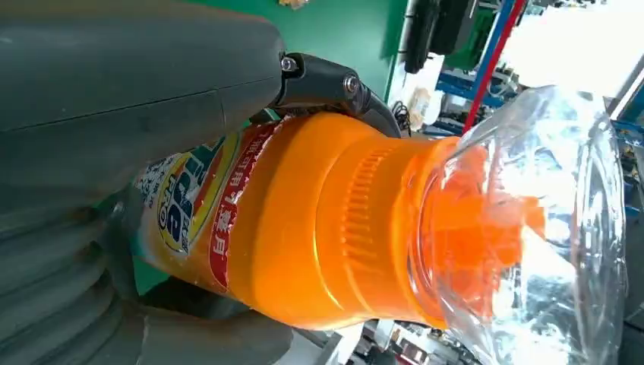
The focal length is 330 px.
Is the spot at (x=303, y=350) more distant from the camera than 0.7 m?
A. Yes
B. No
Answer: A. Yes
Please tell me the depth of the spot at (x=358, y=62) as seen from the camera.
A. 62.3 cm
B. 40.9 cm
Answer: A. 62.3 cm
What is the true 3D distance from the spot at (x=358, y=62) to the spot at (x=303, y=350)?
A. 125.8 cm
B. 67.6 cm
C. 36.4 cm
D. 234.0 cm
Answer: A. 125.8 cm
